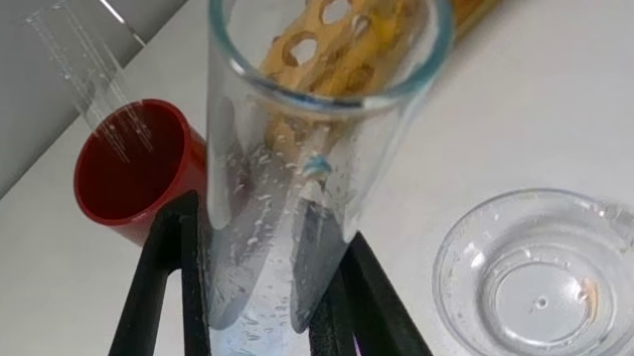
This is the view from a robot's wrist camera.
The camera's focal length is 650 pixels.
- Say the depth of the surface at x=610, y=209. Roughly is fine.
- Roughly 0.36 meters.
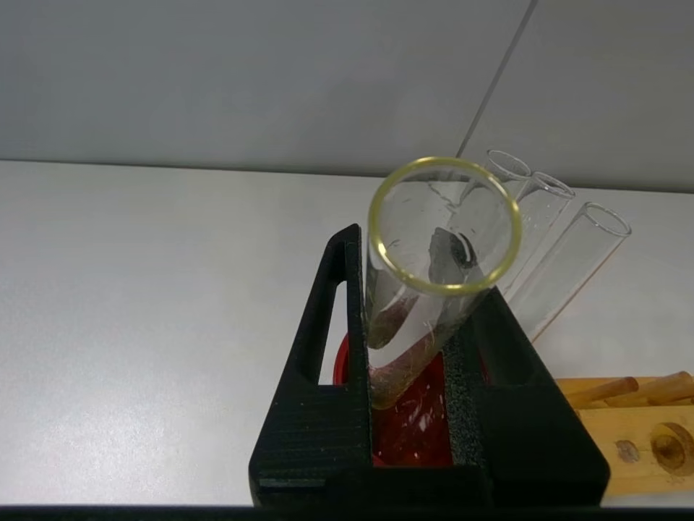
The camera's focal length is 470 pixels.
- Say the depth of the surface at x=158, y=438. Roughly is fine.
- Roughly 0.26 meters.
